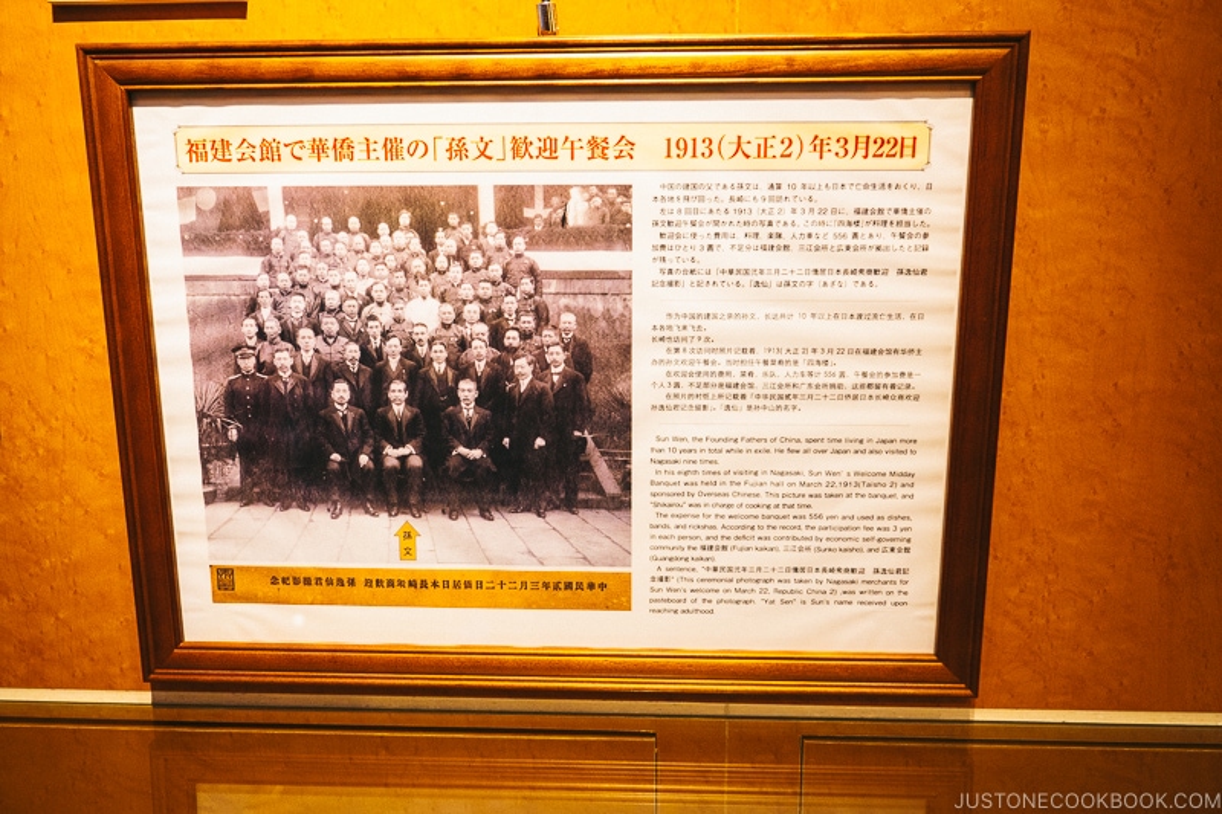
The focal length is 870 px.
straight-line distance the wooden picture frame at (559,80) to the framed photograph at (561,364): 26.2 centimeters
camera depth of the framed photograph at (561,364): 85.2 centimeters
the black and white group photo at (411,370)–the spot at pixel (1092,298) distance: 65.9 centimeters
